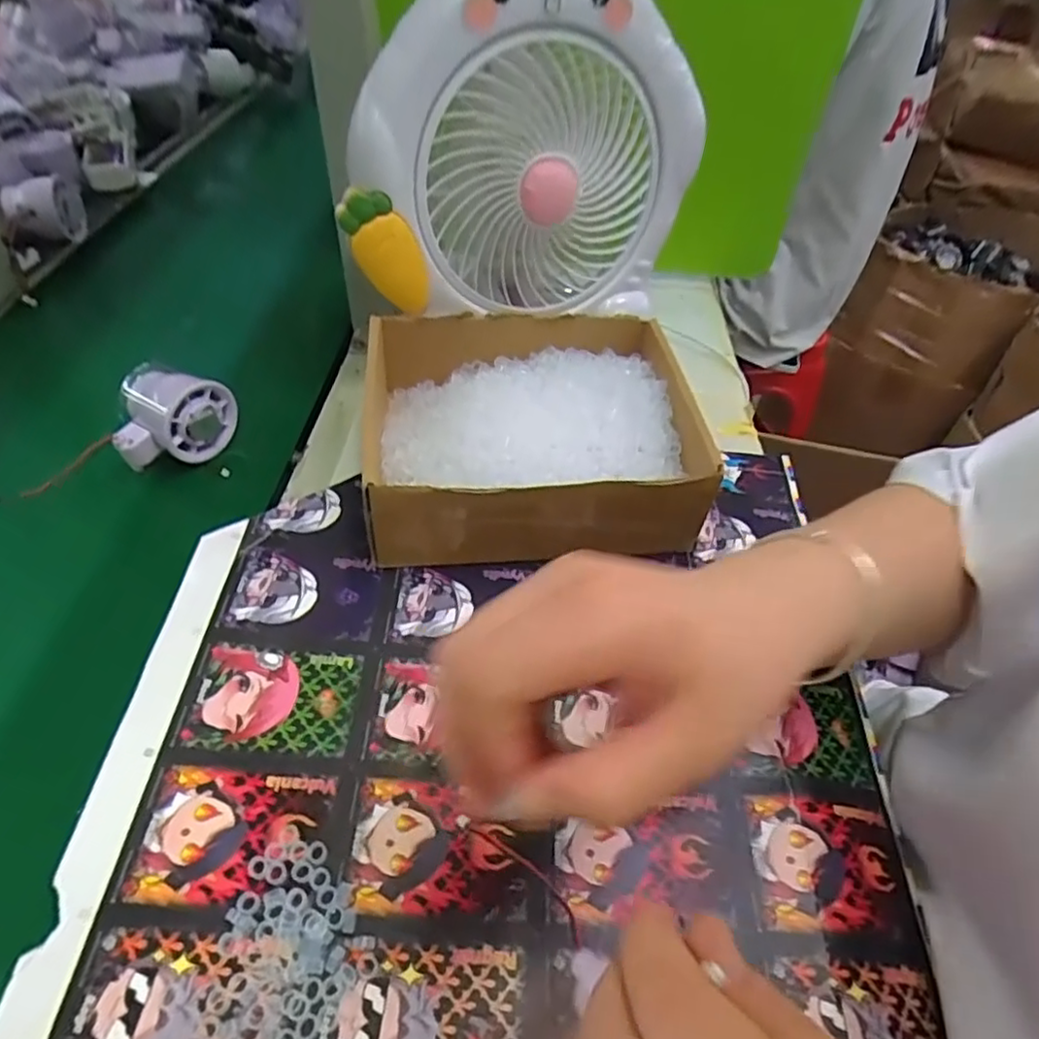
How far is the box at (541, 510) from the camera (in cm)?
44.4
